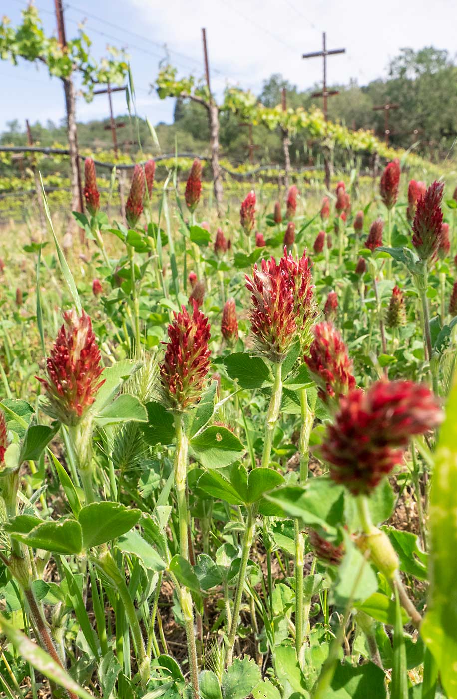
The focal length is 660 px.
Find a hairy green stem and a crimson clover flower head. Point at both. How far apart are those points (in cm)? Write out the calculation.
Hairy green stem: at (241, 583), depth ≈ 39.1 cm
Crimson clover flower head: at (376, 431), depth ≈ 21.8 cm
Offset in the image plane ≈ 12.0 cm
Depth offset = 39.1 - 21.8 = 17.3 cm
Total distance = sqrt(offset in the image plane^2 + depth offset^2) = sqrt(12.0^2 + 17.3^2) = 21.1 cm
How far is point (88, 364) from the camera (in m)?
0.328
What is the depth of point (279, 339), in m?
0.369
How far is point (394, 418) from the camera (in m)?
0.215
